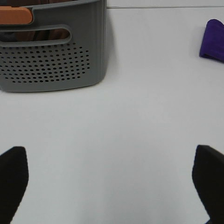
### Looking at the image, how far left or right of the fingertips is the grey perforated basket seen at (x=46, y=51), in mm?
Should be 102 millimetres left.

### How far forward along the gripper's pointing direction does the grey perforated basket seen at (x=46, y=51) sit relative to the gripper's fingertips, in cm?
28.8 centimetres ahead.

